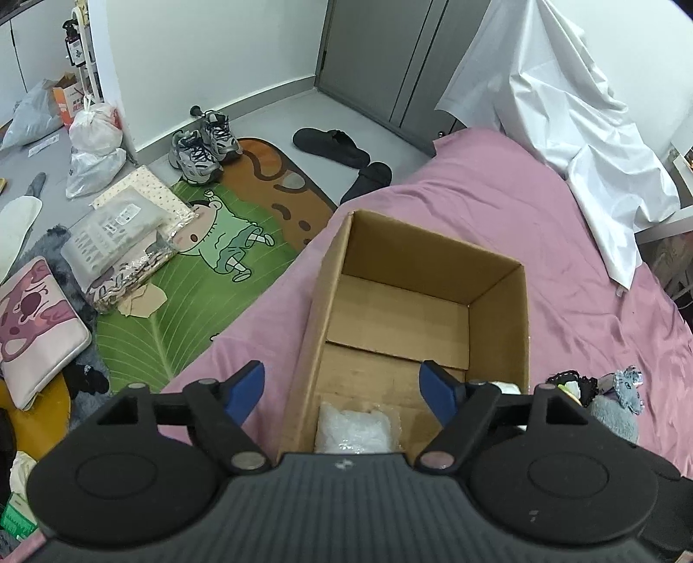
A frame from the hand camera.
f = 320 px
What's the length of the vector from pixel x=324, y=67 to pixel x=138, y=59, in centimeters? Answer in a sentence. The estimated distance from pixel x=138, y=59 to pixel x=324, y=67 is 90.0cm.
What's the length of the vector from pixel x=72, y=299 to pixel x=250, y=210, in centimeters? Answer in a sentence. The estimated distance from pixel x=250, y=210 to pixel x=72, y=299 is 60.3cm.
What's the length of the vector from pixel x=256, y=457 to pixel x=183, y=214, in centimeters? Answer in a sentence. The estimated distance from pixel x=183, y=214 to pixel x=256, y=457 is 95.0cm.
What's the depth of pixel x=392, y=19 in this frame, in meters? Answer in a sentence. Looking through the camera, pixel x=392, y=19 is about 0.918m away.
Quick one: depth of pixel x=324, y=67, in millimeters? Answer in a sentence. Pixel x=324, y=67 is at a depth of 1279mm.
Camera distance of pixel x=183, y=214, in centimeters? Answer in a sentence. Looking through the camera, pixel x=183, y=214 is about 85.5cm away.
